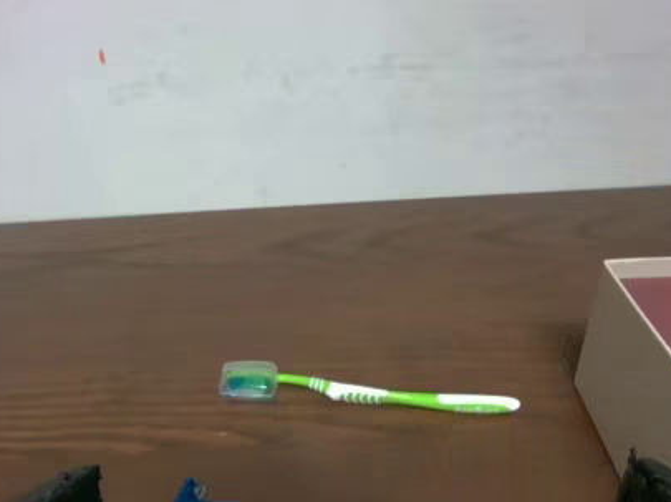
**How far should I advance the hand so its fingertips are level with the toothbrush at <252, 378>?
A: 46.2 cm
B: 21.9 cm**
B: 21.9 cm

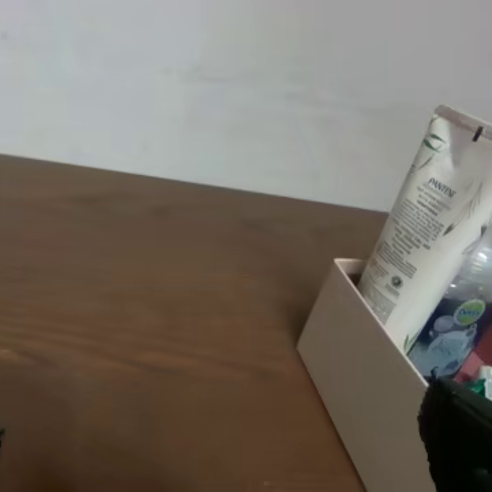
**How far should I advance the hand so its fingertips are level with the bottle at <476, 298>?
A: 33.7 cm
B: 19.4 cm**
B: 19.4 cm

